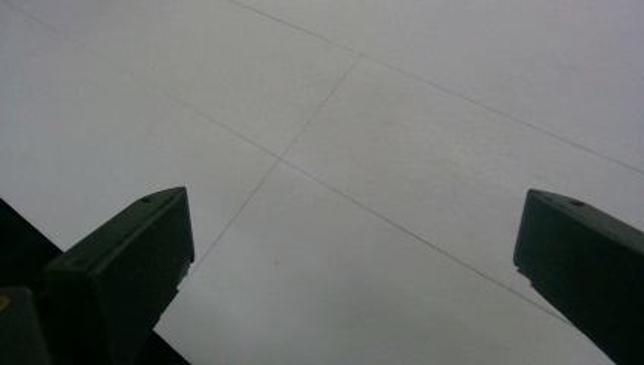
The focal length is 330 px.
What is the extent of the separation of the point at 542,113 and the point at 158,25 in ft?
0.90

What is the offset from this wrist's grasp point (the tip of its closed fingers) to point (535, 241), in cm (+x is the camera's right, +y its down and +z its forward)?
(4.8, 0.7, -2.6)

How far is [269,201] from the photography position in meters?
0.18

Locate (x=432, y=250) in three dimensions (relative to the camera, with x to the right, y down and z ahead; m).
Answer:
(0.057, 0.034, 0.168)

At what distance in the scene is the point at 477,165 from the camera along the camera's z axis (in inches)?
7.24

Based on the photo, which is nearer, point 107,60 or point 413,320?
point 413,320

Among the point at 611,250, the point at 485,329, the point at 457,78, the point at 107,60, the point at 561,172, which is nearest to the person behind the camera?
the point at 611,250

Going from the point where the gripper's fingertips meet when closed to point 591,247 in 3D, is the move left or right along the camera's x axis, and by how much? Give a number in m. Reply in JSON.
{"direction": "right", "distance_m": 0.050}

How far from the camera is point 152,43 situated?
243mm

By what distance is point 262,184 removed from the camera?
0.19 metres

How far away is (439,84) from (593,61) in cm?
9.7

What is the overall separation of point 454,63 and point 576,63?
74 mm

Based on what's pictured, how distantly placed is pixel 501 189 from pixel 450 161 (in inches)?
1.19

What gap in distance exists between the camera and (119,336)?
6.0 cm

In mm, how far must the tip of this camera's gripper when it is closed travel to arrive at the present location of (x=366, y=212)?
69

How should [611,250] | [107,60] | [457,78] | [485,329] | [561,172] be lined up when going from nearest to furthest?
[611,250]
[485,329]
[561,172]
[457,78]
[107,60]

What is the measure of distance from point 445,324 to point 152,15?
0.956 feet

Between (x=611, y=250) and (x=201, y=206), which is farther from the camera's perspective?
(x=201, y=206)

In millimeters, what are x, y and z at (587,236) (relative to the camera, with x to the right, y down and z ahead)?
(59, 12, 72)

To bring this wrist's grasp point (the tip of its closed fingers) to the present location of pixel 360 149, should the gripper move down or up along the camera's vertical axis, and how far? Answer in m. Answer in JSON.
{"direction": "up", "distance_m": 0.028}

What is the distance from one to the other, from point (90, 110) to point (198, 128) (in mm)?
81

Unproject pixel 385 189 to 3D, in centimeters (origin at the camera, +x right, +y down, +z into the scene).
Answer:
(3.6, 0.3, 18.3)

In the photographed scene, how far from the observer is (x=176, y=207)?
83mm

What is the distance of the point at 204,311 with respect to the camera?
0.17 meters

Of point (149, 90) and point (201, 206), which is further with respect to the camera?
point (149, 90)

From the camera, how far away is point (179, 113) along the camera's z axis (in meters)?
0.21

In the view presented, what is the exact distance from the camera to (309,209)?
0.18 m
